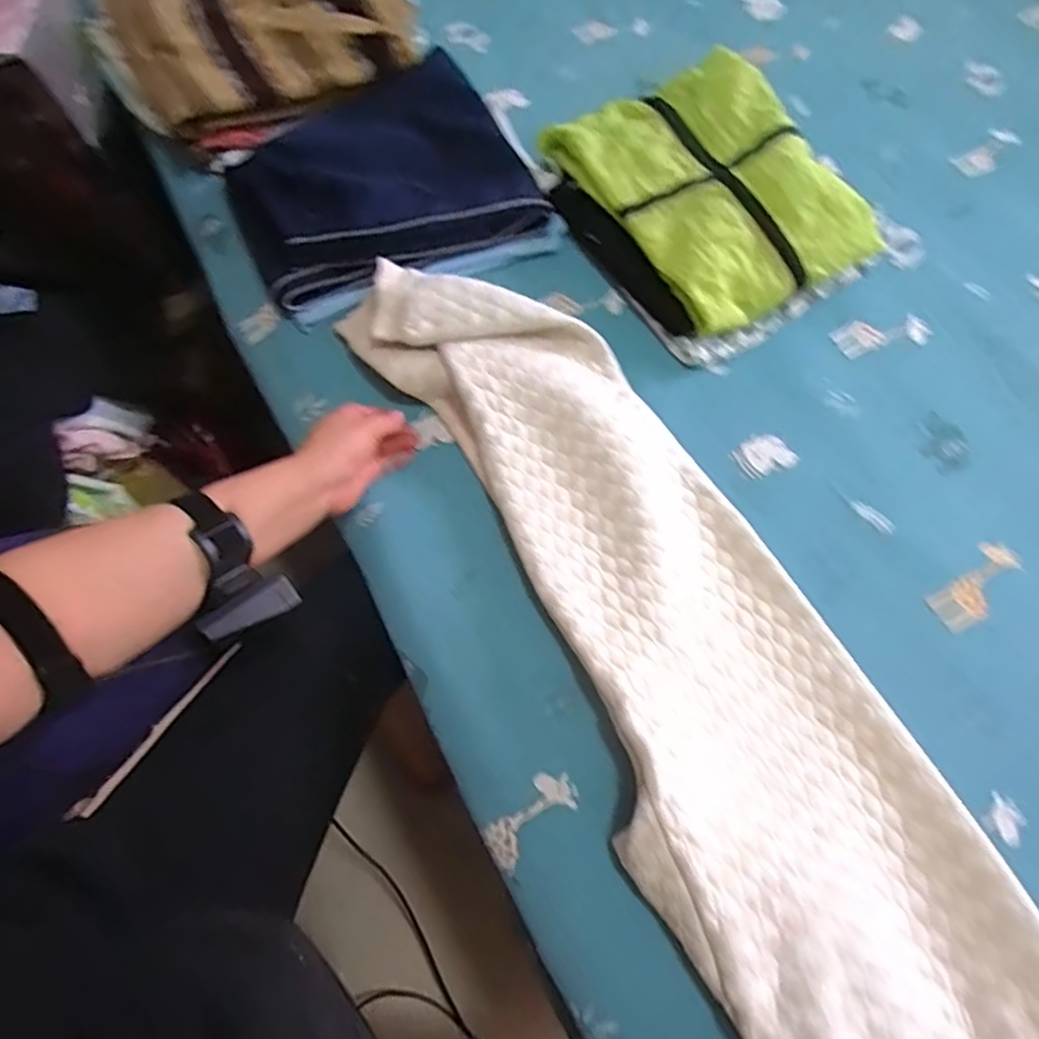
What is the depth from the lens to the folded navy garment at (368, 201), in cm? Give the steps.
Edges: (260, 275), (509, 140)
Real size across the line of sight: about 29.9 cm
Size in pixels = sqrt((509 - 260)^2 + (275 - 140)^2) = 283 px
Focal length: about 650 px
Distance from the camera = focal length * real size / size in pixels = 650 * 29.9 / 283 = 68.7 cm
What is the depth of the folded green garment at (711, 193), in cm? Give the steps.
Edges: (624, 97), (755, 325)
Real size across the line of sight: about 27.0 cm
Size in pixels = sqrt((755 - 624)^2 + (325 - 97)^2) = 263 px
Distance from the camera = focal length * real size / size in pixels = 650 * 27.0 / 263 = 66.7 cm
